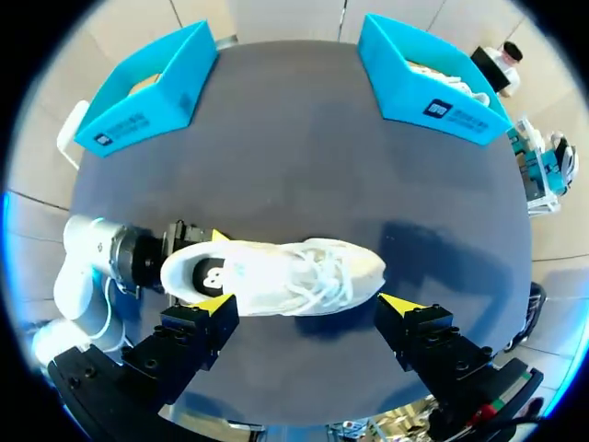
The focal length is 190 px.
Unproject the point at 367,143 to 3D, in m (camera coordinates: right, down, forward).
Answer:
(0.112, -0.155, 0.325)

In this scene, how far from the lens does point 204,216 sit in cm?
29.2

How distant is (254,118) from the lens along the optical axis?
0.32 m

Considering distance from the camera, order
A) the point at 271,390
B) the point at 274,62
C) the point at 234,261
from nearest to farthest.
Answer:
the point at 234,261 < the point at 271,390 < the point at 274,62

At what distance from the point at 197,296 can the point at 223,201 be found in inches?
6.27

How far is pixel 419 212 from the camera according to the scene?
1.029ft

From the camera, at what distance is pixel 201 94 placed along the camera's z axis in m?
0.33

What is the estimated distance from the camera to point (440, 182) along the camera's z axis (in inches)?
12.82

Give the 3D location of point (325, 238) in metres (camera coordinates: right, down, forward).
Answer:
(0.027, 0.019, 0.290)

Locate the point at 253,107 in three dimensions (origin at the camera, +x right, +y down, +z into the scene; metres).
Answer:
(-0.108, -0.238, 0.325)

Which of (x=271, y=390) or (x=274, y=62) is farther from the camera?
(x=274, y=62)

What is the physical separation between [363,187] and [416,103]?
20.7 centimetres

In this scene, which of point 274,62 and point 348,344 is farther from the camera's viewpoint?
point 274,62

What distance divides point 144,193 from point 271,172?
0.28 meters

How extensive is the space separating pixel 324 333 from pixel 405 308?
238 mm

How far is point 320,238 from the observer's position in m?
0.29

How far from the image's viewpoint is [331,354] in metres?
0.27

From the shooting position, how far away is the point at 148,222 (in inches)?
11.18

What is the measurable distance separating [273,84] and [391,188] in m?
0.33

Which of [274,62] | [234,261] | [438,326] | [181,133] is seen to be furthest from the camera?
[274,62]

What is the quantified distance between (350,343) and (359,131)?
380mm

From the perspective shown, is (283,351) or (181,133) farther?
(181,133)

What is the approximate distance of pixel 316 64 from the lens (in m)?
0.35
